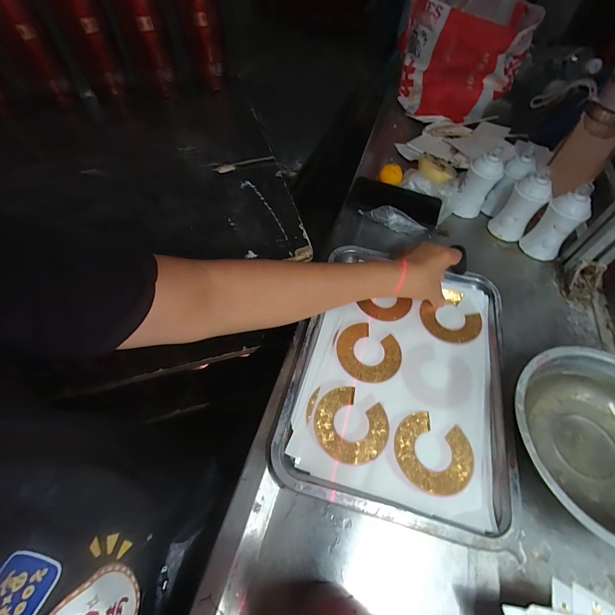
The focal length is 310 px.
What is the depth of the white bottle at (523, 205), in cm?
53.1
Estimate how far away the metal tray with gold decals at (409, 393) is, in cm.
39.8
